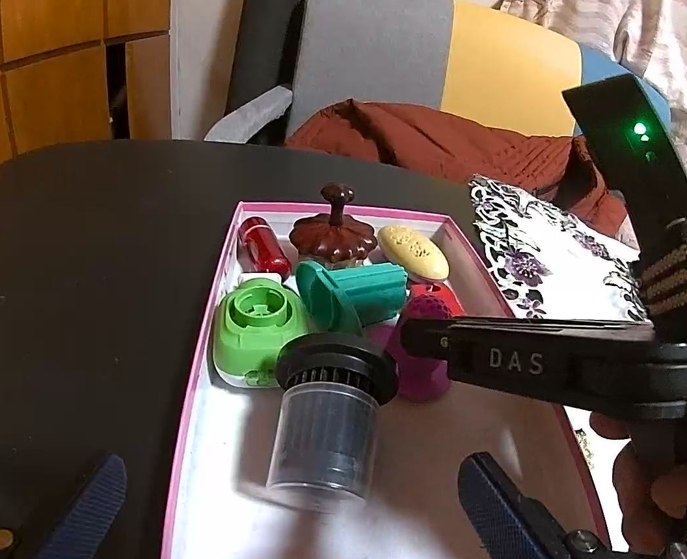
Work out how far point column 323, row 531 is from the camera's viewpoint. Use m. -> 0.148 metres.
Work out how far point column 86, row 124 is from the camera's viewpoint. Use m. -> 0.836 metres.
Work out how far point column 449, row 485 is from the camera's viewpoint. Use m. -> 0.175 metres.
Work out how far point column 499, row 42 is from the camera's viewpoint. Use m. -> 0.869 metres.
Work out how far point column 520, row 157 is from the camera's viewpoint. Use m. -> 0.798 metres.
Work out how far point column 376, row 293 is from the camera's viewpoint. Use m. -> 0.245 metres.
